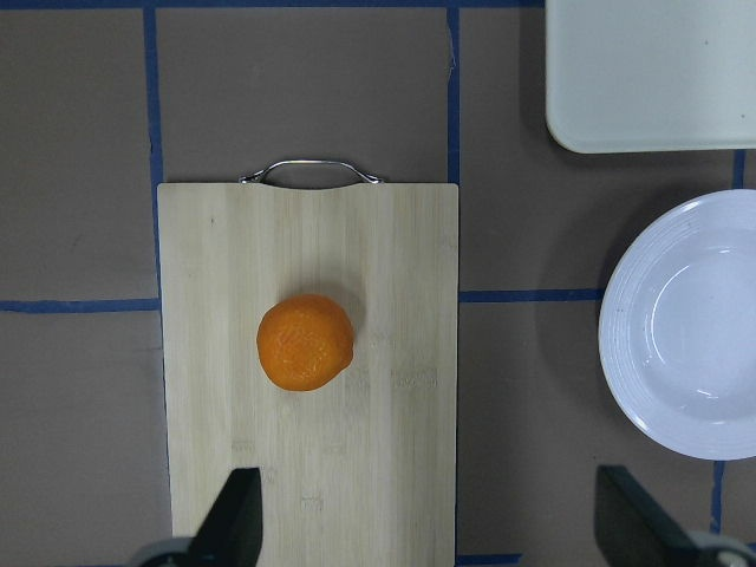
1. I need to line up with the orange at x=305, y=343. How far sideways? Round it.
About 0.07 meters left.
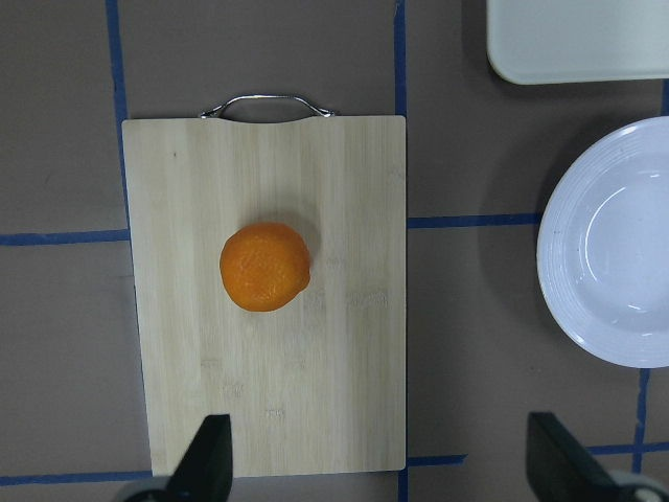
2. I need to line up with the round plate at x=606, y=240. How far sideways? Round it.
About 0.24 meters right.
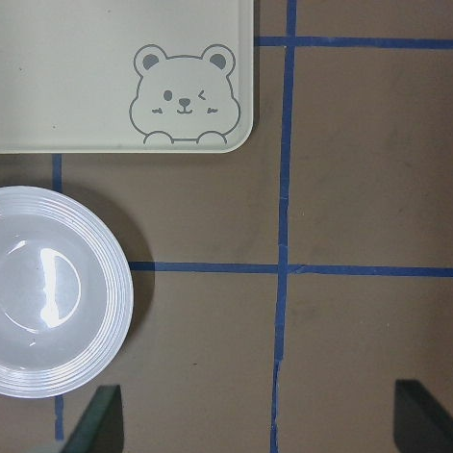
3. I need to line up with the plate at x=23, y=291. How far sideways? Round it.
About 0.23 meters left.
